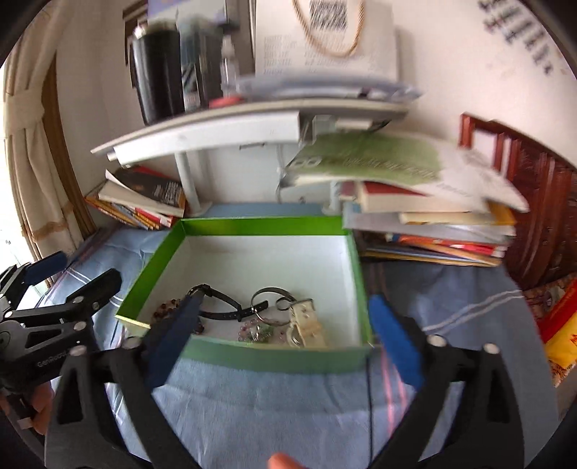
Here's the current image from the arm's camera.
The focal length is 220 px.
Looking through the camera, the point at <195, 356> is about 21 cm away.
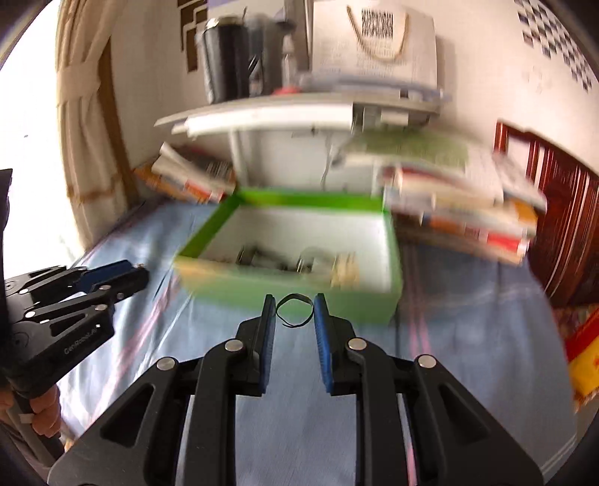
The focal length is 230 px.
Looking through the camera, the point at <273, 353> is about 24 cm away.
